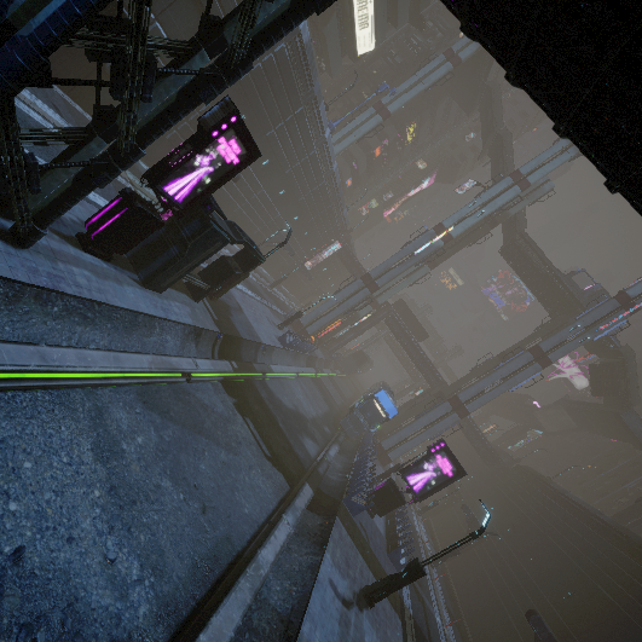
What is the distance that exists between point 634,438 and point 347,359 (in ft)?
126

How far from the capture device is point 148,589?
7.46 m

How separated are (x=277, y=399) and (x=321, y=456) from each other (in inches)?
181

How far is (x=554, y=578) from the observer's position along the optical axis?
1134 inches

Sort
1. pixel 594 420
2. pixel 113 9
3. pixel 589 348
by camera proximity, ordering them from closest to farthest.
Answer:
pixel 113 9 → pixel 589 348 → pixel 594 420

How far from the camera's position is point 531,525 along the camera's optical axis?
36310 mm

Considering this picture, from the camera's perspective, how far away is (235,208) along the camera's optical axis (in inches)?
1451

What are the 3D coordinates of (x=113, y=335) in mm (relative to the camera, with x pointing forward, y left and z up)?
(11272, 6321, -450)

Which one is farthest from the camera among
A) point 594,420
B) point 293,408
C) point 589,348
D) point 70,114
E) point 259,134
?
point 594,420

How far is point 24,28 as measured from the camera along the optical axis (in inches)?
231

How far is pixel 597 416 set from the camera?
55185 millimetres

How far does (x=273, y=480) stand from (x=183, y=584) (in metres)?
8.02

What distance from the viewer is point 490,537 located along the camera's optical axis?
38.4 meters

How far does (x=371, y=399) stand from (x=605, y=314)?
23633mm

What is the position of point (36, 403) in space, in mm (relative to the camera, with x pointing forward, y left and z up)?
(7784, 6075, -1756)

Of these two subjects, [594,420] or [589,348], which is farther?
[594,420]

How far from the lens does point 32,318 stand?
854 cm

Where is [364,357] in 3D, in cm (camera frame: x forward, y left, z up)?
(6652, -712, -631)

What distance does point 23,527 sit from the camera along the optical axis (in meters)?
6.03

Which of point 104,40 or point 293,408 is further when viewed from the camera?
point 293,408

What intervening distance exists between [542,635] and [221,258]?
85.2ft

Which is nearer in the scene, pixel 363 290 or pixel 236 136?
pixel 236 136

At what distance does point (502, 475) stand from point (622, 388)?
17.3m
